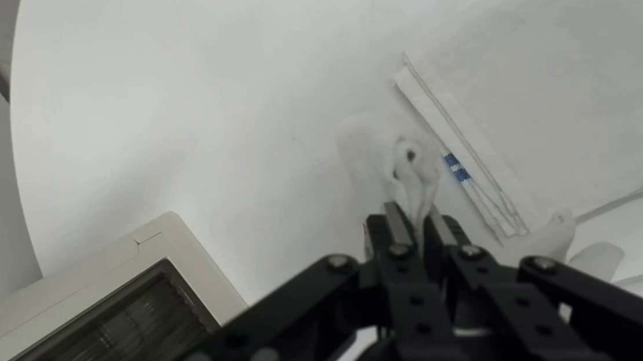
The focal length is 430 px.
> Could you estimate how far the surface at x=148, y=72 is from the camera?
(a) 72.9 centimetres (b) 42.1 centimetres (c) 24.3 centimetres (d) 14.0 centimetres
b
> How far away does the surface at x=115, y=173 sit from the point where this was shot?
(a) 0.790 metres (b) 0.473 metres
b
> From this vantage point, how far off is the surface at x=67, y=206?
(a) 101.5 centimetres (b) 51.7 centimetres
b
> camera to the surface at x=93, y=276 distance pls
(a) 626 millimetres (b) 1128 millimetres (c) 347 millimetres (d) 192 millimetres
c
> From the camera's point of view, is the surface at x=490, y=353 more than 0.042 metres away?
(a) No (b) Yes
b
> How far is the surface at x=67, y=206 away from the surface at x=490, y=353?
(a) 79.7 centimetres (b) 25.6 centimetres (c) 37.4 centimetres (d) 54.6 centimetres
d
